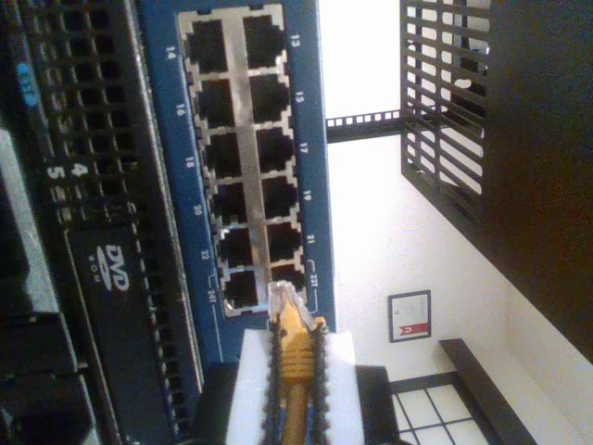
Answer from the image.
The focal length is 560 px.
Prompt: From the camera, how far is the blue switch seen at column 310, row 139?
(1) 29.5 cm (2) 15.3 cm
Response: (2)

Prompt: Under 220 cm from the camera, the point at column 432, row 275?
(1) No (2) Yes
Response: (1)

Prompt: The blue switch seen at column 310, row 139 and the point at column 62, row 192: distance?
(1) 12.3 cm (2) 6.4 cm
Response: (2)

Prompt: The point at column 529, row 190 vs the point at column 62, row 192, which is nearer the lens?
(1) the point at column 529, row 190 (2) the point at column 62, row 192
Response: (2)

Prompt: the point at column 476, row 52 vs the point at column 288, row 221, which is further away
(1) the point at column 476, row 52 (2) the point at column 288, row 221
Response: (1)

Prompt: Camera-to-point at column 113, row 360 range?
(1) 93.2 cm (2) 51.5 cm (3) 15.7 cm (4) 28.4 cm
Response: (3)

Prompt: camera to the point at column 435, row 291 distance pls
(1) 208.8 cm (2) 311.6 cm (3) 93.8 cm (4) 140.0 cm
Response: (2)

